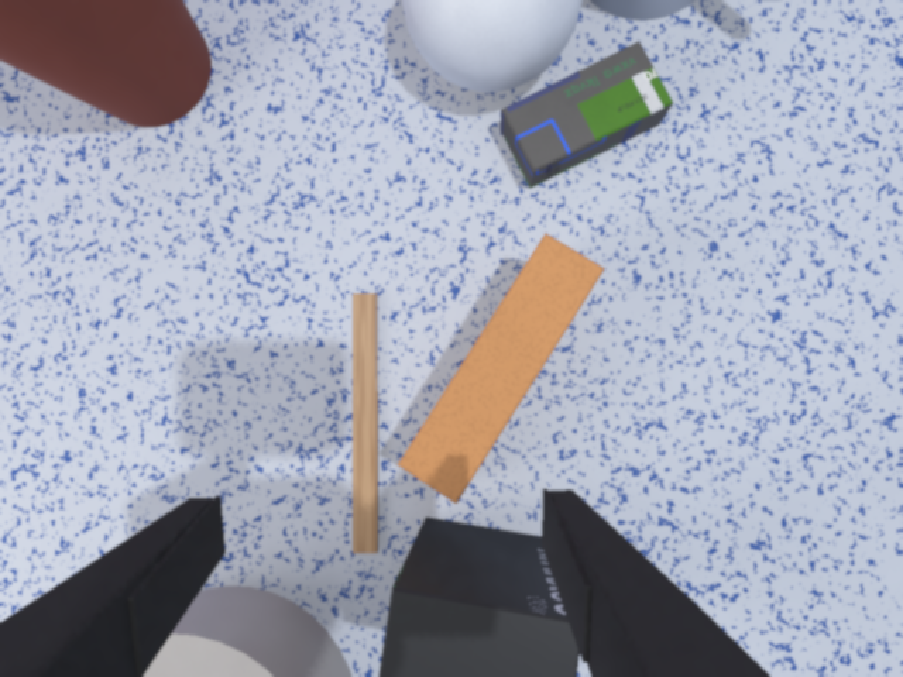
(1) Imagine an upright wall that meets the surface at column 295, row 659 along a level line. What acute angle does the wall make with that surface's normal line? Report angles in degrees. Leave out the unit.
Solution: 90
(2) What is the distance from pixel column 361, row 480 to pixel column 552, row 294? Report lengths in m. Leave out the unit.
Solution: 0.116
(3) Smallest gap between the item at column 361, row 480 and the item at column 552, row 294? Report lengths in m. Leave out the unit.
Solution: 0.016
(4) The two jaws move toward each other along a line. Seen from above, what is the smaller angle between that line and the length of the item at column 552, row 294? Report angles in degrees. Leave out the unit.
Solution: 56
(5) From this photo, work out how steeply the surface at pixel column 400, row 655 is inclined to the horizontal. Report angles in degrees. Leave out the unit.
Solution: 0
